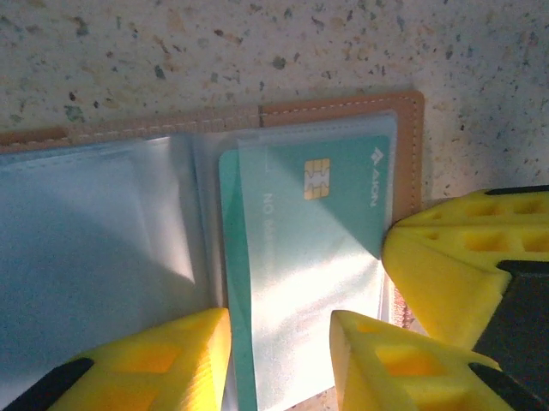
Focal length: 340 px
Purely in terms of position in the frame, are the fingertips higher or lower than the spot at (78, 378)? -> higher
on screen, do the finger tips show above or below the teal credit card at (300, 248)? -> below
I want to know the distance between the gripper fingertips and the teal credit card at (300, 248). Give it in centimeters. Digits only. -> 2.3
